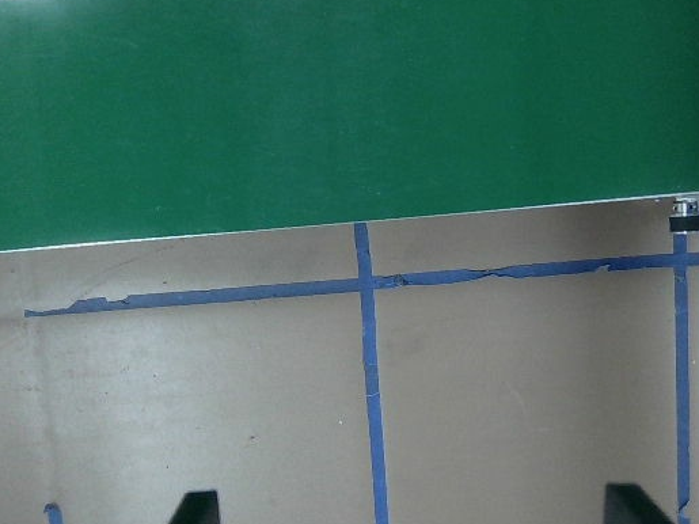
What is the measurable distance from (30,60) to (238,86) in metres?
0.13

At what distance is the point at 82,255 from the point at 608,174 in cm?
36.6

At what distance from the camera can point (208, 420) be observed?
47.4 cm

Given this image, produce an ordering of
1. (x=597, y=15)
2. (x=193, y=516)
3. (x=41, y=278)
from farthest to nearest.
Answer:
(x=41, y=278) → (x=597, y=15) → (x=193, y=516)

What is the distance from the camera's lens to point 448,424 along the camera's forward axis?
0.48 metres

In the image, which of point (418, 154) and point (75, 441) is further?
point (75, 441)

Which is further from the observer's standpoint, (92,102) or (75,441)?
(75,441)

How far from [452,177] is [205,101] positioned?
6.22 inches

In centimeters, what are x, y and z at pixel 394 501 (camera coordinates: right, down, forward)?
(3.4, 18.4, 48.2)

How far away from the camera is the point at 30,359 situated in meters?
0.47

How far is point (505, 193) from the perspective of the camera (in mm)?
391

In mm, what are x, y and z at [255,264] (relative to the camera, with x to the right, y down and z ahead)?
(-69, 2, 465)

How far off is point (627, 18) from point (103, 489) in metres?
0.49

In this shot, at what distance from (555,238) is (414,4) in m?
0.20

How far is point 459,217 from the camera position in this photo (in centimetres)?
46.5

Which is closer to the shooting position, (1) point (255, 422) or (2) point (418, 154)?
(2) point (418, 154)

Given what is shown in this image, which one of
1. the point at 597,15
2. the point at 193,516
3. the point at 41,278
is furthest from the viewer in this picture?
the point at 41,278

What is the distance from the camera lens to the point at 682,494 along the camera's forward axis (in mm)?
487

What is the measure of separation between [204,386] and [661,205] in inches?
14.44

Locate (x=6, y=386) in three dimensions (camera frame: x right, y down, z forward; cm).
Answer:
(-25.3, 9.2, 46.8)

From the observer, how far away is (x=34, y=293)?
46.3cm

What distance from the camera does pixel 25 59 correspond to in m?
0.39

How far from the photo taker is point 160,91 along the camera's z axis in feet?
1.27
